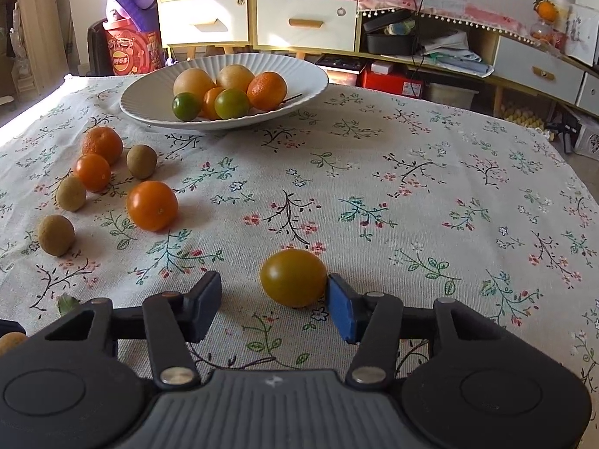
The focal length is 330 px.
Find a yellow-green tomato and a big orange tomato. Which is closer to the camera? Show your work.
Yellow-green tomato: pixel (294, 278), depth ≈ 14.3 cm
Big orange tomato: pixel (153, 205), depth ≈ 18.5 cm
Comparison: 14.3 < 18.5
Answer: yellow-green tomato
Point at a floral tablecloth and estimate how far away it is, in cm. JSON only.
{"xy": [427, 193], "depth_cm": 22.5}
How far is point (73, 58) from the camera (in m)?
1.548
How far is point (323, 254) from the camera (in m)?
0.180
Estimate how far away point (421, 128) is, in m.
0.310
